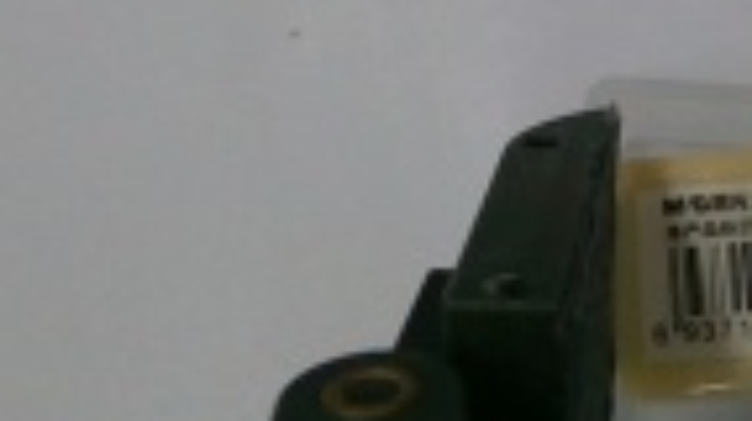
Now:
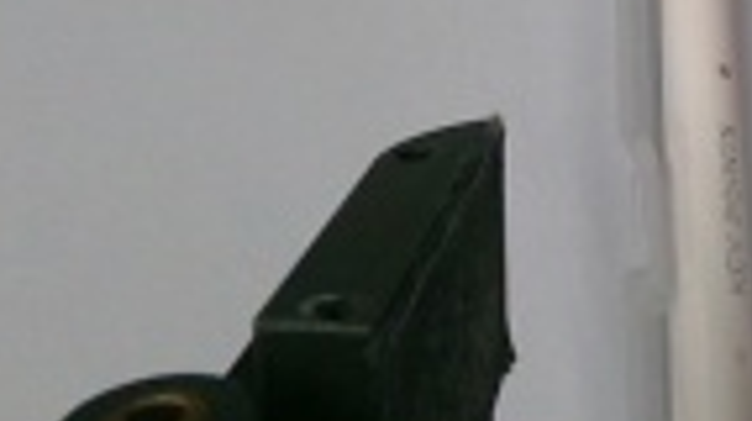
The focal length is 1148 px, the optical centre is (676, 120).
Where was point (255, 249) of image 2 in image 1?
out of view
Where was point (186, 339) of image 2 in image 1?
out of view
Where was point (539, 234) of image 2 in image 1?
out of view
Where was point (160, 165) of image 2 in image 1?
out of view
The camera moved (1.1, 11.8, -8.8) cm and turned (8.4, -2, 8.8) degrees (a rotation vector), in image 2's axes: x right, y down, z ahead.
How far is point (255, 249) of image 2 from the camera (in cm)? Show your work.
Same point in image 1: out of view, so can't triangulate
Depth by eye ≈ 19.8 cm
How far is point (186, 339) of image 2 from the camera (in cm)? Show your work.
Same point in image 1: out of view, so can't triangulate
Depth by eye ≈ 19.3 cm
